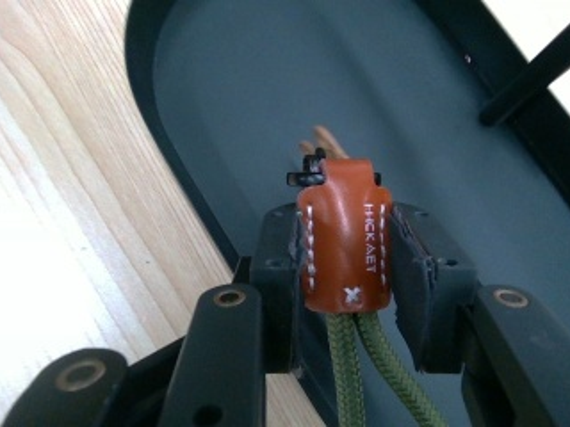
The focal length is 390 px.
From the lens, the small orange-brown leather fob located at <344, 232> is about 9.4 cm away.
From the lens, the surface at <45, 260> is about 19.1 cm away.
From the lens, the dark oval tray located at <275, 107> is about 19.5 cm away.
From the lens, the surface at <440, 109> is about 18.9 cm away.
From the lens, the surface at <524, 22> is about 19.4 cm away.
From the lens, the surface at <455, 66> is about 19.1 cm away.
